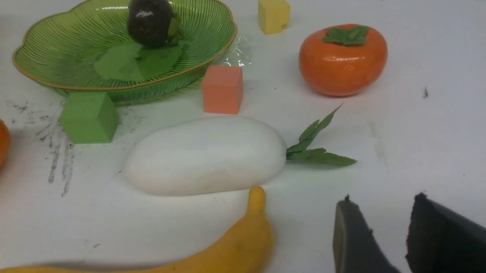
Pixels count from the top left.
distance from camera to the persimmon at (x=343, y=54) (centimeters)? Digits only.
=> 32.7
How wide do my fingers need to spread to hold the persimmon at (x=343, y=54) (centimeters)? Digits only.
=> 8.5
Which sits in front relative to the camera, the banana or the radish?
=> banana
